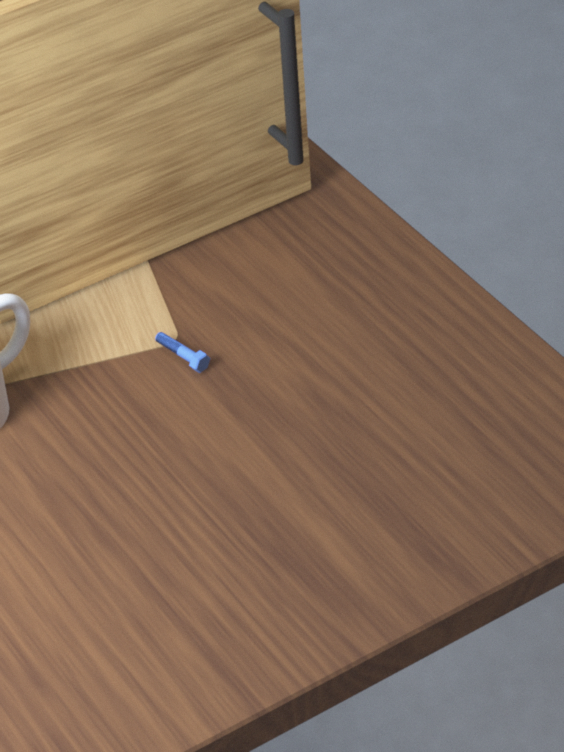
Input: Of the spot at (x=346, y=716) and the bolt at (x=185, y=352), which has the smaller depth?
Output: The bolt at (x=185, y=352).
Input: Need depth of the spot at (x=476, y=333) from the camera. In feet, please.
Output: 4.9 ft.
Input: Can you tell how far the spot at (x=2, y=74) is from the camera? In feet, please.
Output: 4.6 ft.
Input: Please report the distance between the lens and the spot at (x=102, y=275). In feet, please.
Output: 5.1 ft.
